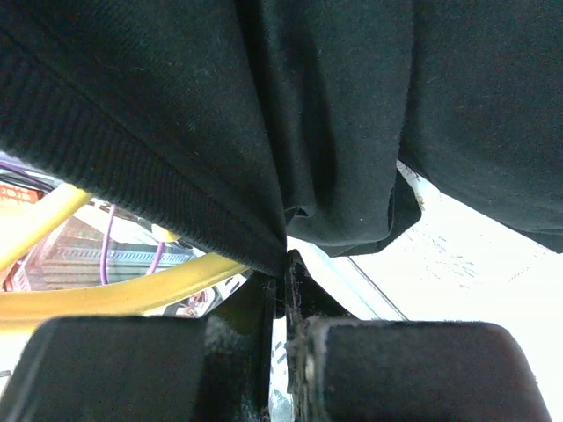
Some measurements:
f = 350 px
Out of pixel (x=253, y=380) and pixel (x=408, y=403), which one is the farther away?

pixel (x=253, y=380)

What's the depth to pixel (x=493, y=266) in cm?

24.1 centimeters

Pixel (x=362, y=347) closer than 1 centimeter to the lens? Return a boolean.

false

what is distance between pixel (x=493, y=266) and pixel (x=362, y=347)
Report lengths in cm.

25.2 centimeters

How far from the camera would you say pixel (x=460, y=251) is in cm?

25.3 centimeters

What distance is pixel (x=241, y=357) from the camera at in cm?

4.6 centimeters

Depth estimate for pixel (x=541, y=386), please. Report lengths in cm.

21.8 centimeters

How far would I have to move to get from pixel (x=253, y=380) to pixel (x=541, y=386) in a straight line in cm?

24.8 centimeters

